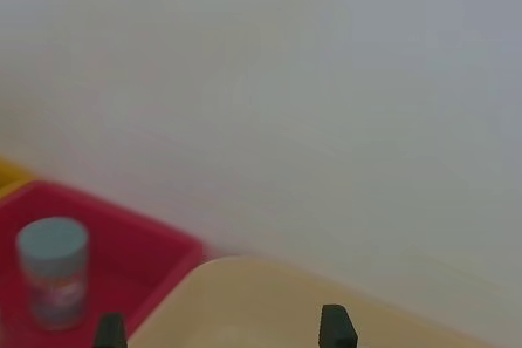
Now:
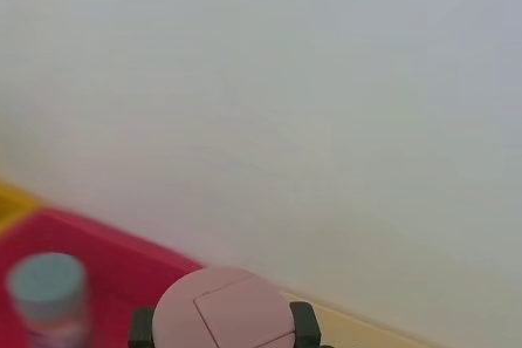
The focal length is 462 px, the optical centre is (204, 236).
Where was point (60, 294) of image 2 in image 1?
[67, 253]
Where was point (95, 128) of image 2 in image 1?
[101, 103]
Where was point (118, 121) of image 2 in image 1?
[125, 97]
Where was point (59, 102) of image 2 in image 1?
[66, 77]
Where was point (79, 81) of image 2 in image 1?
[90, 58]
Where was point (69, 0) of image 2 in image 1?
out of view
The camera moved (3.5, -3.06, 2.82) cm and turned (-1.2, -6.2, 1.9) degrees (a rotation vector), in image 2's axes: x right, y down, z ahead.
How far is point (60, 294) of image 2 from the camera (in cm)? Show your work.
Same point in image 1: (67, 253)
Lens distortion: small
With the camera's turn undone = (67, 253) rotated by (1.2, 6.2, -1.9) degrees = (120, 247)
Shift in x = 120 - 60 = 60 px
Pixels from centre = 120 - 204 = -84 px
Depth = (focal length · move right - pixels from centre · move ahead) / shift = (462 · 3.5 - (-84) · 2.82) / 60 = (1617 - (-236.88)) / 60 = 1853.88 / 60 = 30.9 cm
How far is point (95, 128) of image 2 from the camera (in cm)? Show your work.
Same point in image 1: (101, 103)
Lens distortion: small
With the camera's turn undone = (101, 103) rotated by (1.2, 6.2, -1.9) degrees = (148, 98)
Shift in x = 148 - 95 = 53 px
Pixels from centre = 148 - 204 = -56 px
Depth = (focal length · move right - pixels from centre · move ahead) / shift = (462 · 3.5 - (-56) · 2.82) / 53 = (1617 - (-157.92)) / 53 = 1774.92 / 53 = 33.5 cm
